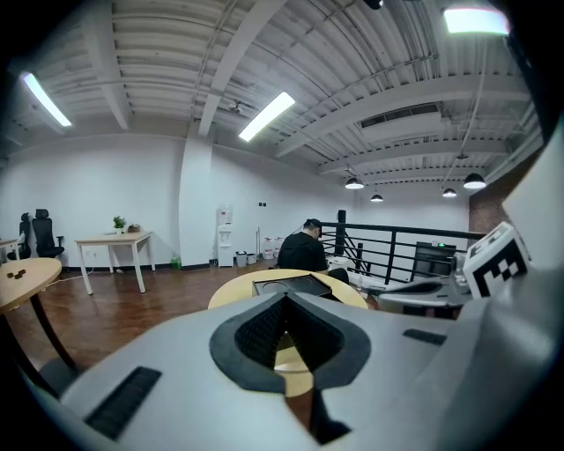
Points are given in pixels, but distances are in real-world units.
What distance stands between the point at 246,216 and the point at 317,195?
257.2 centimetres

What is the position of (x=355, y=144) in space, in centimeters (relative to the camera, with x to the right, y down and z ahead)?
(177.2, -205.1, 277.5)

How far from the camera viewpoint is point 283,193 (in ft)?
11.763

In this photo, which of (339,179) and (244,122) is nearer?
(244,122)

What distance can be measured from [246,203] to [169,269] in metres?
2.124

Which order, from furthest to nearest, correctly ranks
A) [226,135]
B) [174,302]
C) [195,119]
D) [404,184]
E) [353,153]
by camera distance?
[404,184] → [353,153] → [226,135] → [195,119] → [174,302]

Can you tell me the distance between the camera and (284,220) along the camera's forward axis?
11.972 feet

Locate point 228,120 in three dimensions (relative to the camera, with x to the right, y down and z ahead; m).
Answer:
(-1.108, -2.134, 2.119)

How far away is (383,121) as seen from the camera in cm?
149.9

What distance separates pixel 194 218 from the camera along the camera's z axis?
2.200 meters

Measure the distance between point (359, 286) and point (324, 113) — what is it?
2985 millimetres

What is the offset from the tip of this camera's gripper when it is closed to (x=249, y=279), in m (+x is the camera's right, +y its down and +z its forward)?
(-0.189, 0.223, 0.550)

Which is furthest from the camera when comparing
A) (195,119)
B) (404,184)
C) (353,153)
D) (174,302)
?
(404,184)

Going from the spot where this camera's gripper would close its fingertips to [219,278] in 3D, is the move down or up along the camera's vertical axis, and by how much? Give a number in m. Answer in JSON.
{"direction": "down", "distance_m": 0.811}

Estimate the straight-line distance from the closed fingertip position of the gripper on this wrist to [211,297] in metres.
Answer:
1.866

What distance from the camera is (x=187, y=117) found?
71.20 inches

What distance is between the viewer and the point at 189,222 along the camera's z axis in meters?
2.145

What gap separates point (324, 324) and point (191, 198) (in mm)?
2756

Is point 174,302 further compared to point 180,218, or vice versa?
point 180,218

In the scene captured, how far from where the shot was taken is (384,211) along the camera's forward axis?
472.8 cm

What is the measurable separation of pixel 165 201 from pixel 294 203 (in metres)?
3.145

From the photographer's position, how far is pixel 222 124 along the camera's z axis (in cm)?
223.2

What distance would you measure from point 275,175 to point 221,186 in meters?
1.431

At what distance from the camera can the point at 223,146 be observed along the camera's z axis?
249.1 cm

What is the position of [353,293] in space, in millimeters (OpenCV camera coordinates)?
(300, 289, 503)

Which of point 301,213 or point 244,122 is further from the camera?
point 301,213

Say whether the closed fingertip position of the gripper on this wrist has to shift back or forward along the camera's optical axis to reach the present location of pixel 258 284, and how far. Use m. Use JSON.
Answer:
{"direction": "forward", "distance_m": 0.334}
